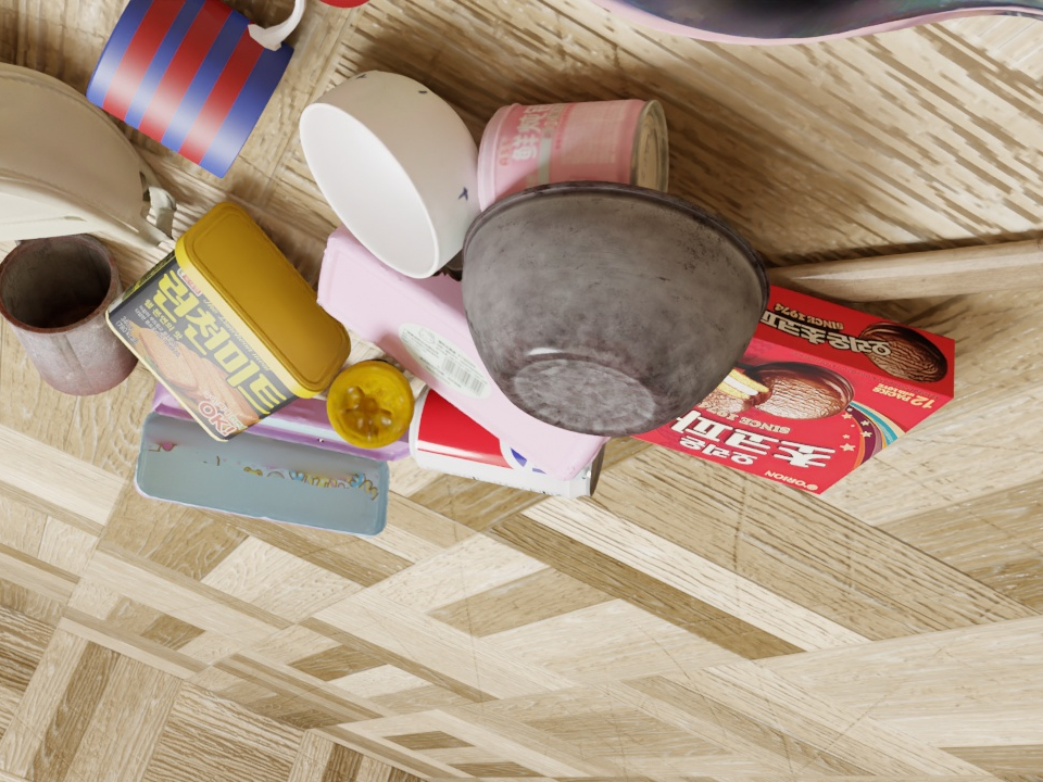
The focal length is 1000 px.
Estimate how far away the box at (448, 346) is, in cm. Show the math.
Edges: (325, 249), (599, 449)
True size: about 21.1 cm
Size in pixels = sqrt((599 - 325)^2 + (449 - 249)^2) = 339 px
Distance = focal length * true size / size in pixels = 1000 * 21.1 / 339 = 62.2 cm
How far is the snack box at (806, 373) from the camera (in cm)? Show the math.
Edges: (638, 437), (954, 344)
True size: about 18.6 cm
Size in pixels = sqrt((954 - 638)^2 + (437 - 344)^2) = 329 px
Distance = focal length * true size / size in pixels = 1000 * 18.6 / 329 = 56.5 cm
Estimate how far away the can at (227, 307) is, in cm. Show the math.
Edges: (177, 239), (321, 393)
True size: about 14.1 cm
Size in pixels = sqrt((321 - 177)^2 + (393 - 239)^2) = 211 px
Distance = focal length * true size / size in pixels = 1000 * 14.1 / 211 = 66.8 cm
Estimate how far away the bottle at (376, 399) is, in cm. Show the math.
Edges: (370, 360), (370, 449)
True size: about 6.1 cm
Size in pixels = 449 - 360 = 89 px
Distance = focal length * true size / size in pixels = 1000 * 6.1 / 89 = 68.5 cm
